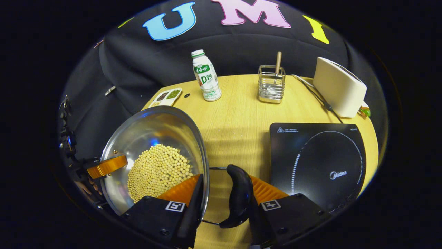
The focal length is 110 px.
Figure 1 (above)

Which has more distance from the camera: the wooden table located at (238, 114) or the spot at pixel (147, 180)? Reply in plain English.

For the spot at pixel (147, 180) versus the wooden table located at (238, 114), the deeper object is the wooden table located at (238, 114).

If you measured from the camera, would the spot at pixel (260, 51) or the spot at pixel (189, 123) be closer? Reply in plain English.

Depth-wise, of the spot at pixel (260, 51) and the spot at pixel (189, 123), the nearer is the spot at pixel (189, 123).

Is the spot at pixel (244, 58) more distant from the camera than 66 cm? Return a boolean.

false

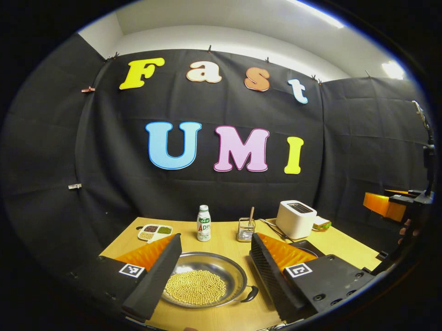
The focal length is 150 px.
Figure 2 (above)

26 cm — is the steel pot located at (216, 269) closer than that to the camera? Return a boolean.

false

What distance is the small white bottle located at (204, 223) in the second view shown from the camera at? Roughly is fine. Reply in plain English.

The camera is separated from the small white bottle located at (204, 223) in the second view shown by 59 cm.

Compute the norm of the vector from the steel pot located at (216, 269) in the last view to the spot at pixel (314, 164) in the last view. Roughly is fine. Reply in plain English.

The direct distance between the steel pot located at (216, 269) in the last view and the spot at pixel (314, 164) in the last view works out to 106 cm.

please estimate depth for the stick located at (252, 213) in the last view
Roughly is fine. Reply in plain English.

The camera is separated from the stick located at (252, 213) in the last view by 68 cm.

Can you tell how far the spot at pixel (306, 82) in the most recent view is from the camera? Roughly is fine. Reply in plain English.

The camera depth at the spot at pixel (306, 82) in the most recent view is 98 cm.

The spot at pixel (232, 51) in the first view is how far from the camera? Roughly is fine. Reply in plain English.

The spot at pixel (232, 51) in the first view appears at a camera distance of 45 cm.

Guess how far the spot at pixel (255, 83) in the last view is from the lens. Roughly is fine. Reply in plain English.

From the lens, the spot at pixel (255, 83) in the last view is about 89 cm away.

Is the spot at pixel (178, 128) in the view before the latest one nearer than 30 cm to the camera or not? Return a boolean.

true

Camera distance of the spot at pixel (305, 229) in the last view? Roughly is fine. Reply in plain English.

The camera is separated from the spot at pixel (305, 229) in the last view by 54 cm.

